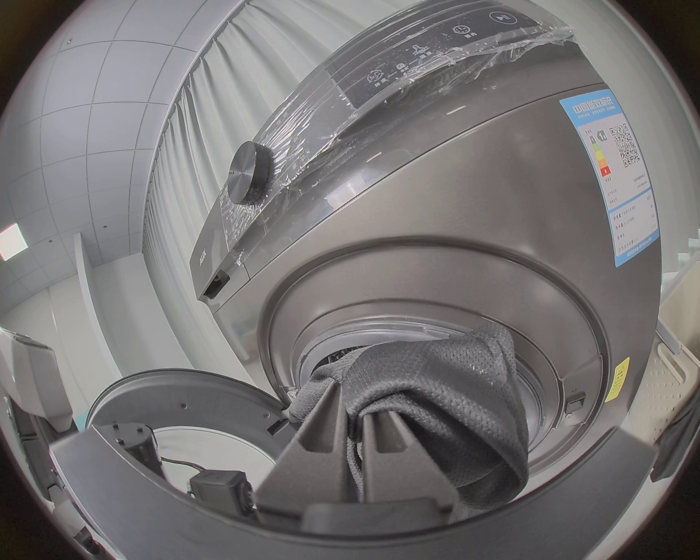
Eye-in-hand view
Looking through the camera, the surface at (x=489, y=135) is about 2.9 in away.
The surface at (x=520, y=330) lies at a distance from the surface at (x=345, y=139) of about 7.2 in.
In the real scene, the surface at (x=226, y=203) and the surface at (x=180, y=306) are separated by 107.1 in, point to point.
The actual distance between the surface at (x=489, y=135) and the surface at (x=478, y=312) is close to 4.6 in.
The surface at (x=478, y=312) is at a depth of 4.7 in.
The depth gap between the surface at (x=520, y=330) and the farther surface at (x=226, y=203) is 3.3 in.
Of the surface at (x=180, y=306) and the surface at (x=382, y=278), the camera is closer to the surface at (x=382, y=278).
Along the camera's viewing axis, the surface at (x=345, y=139) is 4.2 in out.
